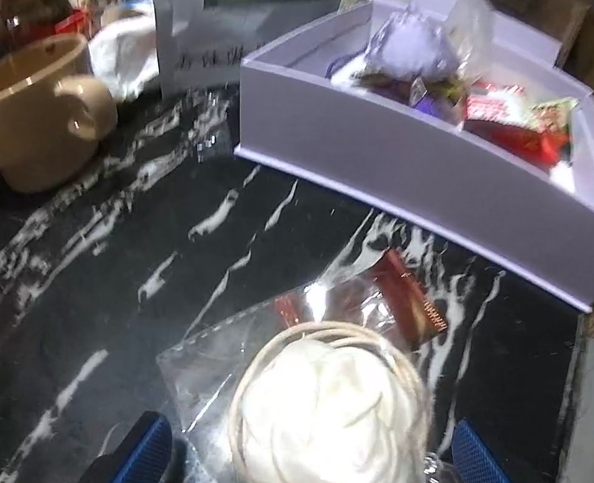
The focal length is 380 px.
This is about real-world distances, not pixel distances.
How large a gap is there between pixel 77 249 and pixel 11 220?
65 millimetres

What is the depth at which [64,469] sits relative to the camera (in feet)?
0.342

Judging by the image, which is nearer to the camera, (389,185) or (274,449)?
(274,449)

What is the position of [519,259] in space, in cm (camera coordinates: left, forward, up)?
(-11.5, 17.4, -0.5)

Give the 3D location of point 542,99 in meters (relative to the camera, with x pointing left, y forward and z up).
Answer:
(-0.223, 0.285, 0.144)

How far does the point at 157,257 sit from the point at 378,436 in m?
0.123

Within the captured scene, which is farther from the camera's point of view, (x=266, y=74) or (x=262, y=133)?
(x=262, y=133)

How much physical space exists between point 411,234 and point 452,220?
2.3 centimetres

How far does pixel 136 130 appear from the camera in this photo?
0.236m

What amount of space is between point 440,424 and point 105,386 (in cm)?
13.3

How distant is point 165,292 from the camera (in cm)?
15.7

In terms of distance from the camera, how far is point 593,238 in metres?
0.141

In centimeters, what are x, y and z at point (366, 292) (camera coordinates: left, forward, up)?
(-2.7, 14.7, -2.0)

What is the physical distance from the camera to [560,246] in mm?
154

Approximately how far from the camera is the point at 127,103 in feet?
0.842

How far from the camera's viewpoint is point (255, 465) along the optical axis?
99mm

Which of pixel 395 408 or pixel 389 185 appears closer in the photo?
pixel 395 408

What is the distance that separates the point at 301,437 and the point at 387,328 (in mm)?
55

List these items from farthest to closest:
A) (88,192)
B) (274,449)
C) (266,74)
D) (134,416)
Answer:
1. (88,192)
2. (266,74)
3. (134,416)
4. (274,449)

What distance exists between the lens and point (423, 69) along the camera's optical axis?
0.220m

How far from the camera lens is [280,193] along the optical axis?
201 mm

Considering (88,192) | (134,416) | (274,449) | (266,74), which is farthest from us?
(88,192)

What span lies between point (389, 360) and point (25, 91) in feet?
0.670
